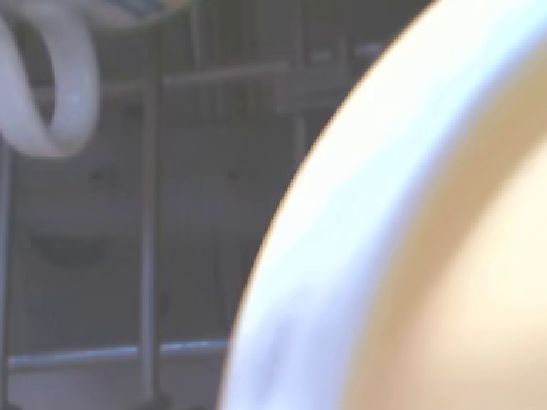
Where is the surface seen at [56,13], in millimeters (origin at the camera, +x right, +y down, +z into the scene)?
(-39, -34, 172)

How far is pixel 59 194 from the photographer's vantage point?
24.1 cm

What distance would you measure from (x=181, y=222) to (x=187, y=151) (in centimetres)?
1.7

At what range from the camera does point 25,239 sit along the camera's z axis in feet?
0.799

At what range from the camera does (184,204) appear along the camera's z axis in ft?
0.756

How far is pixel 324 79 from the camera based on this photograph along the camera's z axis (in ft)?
0.647

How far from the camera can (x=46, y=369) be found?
0.657ft

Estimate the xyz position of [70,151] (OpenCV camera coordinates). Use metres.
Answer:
(-0.038, -0.010, 0.179)

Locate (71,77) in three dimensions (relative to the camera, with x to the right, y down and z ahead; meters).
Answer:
(-0.038, -0.024, 0.179)

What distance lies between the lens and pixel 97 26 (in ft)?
0.593

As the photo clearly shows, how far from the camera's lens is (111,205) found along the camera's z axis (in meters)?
0.239

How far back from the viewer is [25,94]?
0.169 m

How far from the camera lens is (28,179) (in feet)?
0.792
